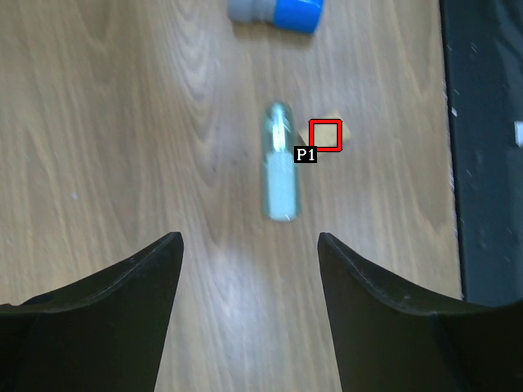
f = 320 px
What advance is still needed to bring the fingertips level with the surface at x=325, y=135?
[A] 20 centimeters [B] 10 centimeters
B
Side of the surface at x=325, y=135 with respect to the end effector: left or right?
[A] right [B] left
A
